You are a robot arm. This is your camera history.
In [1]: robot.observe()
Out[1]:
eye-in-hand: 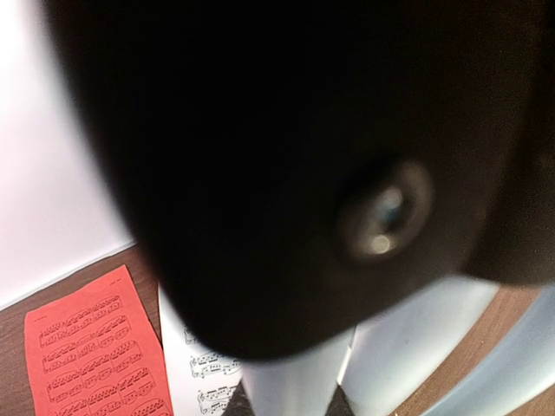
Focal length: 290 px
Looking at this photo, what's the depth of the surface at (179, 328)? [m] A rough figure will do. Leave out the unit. 0.34
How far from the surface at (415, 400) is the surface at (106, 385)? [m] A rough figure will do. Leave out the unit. 0.36
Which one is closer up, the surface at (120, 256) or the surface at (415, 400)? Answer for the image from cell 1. surface at (415, 400)
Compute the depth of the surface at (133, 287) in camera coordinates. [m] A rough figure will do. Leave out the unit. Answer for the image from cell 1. 0.39
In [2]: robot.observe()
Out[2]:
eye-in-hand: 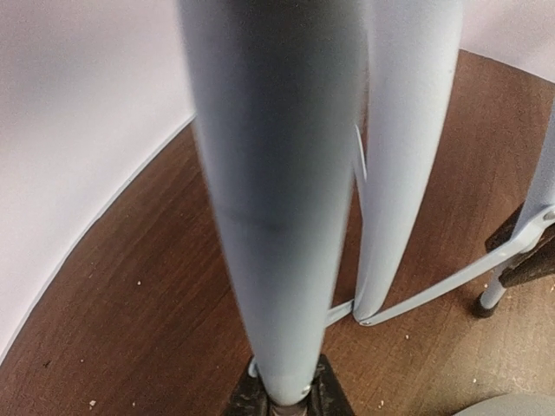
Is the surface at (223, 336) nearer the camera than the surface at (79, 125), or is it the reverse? surface at (223, 336)
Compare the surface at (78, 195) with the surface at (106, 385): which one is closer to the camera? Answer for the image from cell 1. surface at (106, 385)
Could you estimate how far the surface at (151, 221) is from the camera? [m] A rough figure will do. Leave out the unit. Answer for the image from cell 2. 0.32
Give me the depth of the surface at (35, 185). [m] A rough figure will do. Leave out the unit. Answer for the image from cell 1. 0.34
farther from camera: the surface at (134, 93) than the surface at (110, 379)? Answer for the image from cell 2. Yes.
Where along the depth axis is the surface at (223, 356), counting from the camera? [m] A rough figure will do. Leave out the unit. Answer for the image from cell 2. 0.22
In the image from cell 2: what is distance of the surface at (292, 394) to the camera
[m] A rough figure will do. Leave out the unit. 0.07
